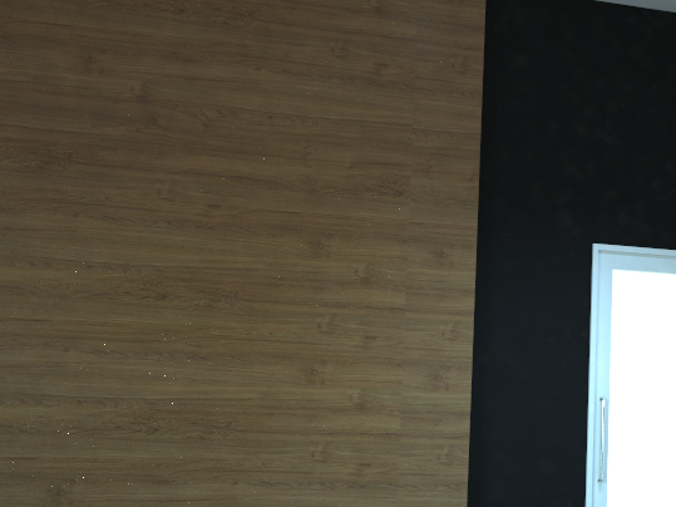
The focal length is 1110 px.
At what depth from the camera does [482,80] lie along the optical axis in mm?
6627

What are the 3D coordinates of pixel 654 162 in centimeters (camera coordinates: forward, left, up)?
(691, -200, 58)

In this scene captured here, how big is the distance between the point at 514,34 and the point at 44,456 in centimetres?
365

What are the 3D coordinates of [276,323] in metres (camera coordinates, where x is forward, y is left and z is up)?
(6.22, 0.34, -0.39)

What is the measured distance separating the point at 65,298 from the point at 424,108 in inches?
89.7

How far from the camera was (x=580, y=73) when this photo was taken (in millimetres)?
6871

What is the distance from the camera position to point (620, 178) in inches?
270

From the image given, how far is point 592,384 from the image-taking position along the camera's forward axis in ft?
21.8

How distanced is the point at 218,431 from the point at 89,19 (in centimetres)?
233

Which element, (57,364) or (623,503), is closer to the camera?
(57,364)

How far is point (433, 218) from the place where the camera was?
6.47 m

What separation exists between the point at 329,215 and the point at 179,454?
1553mm

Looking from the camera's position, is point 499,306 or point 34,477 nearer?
point 34,477

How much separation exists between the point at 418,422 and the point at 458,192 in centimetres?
136

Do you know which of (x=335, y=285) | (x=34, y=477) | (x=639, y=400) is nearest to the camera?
(x=34, y=477)

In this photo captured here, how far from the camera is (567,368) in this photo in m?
6.64

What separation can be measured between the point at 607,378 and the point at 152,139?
9.96ft

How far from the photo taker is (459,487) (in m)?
6.33

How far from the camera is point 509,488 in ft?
21.3

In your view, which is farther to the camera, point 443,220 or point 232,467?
point 443,220

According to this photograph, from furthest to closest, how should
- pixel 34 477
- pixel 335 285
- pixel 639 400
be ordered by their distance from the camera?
pixel 639 400 → pixel 335 285 → pixel 34 477

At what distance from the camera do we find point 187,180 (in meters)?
6.21

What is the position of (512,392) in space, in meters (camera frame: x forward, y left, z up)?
(6.56, -1.04, -0.83)
